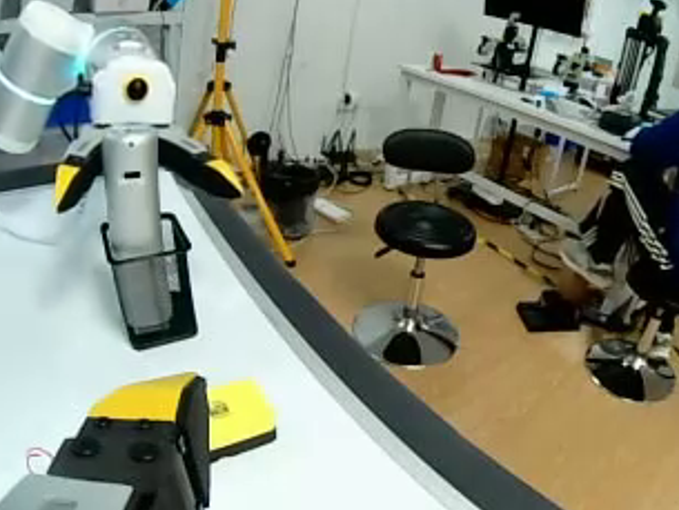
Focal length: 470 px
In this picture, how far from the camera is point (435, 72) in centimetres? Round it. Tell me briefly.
Depth: 235 cm.
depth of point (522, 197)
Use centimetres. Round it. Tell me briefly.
Approximately 247 cm.
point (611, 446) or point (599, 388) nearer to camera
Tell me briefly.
I'd say point (611, 446).
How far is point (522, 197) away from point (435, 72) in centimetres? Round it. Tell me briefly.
They're about 85 cm apart.
